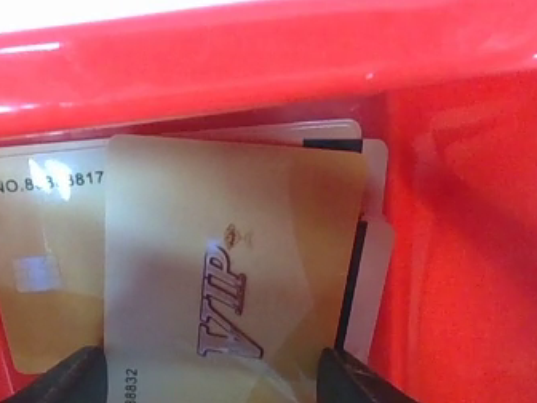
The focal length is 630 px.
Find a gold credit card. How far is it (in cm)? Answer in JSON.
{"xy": [230, 234], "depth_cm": 13.2}
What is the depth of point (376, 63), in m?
0.07
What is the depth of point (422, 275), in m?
0.13
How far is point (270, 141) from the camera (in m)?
0.12
